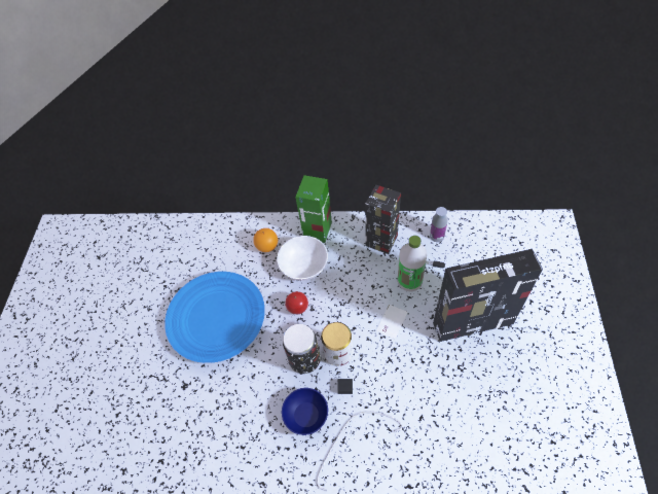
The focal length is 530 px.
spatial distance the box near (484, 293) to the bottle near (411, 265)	0.21 m
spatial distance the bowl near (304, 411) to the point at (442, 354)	0.37 m
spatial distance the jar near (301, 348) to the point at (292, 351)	0.02 m
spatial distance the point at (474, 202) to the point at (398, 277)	1.11 m
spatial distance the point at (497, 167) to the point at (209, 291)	1.60 m
